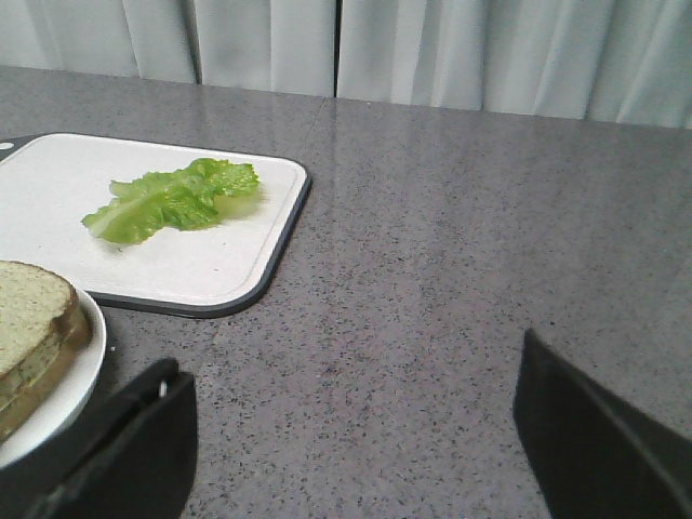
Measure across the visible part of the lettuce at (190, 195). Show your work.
True size: about 15.0 cm
Endpoints: (83, 224), (258, 178)
Size in pixels = sqrt((258 - 83)^2 + (224 - 178)^2) = 181 px
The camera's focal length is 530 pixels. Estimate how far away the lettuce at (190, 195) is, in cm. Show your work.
Depth = focal length * true size / size in pixels = 530 * 15.0 / 181 = 43.9 cm
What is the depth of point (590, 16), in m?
0.639
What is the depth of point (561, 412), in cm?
9.3
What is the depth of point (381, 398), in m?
0.330
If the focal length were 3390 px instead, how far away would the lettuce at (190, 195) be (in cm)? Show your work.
Depth = focal length * true size / size in pixels = 3390 * 15.0 / 181 = 280.9 cm
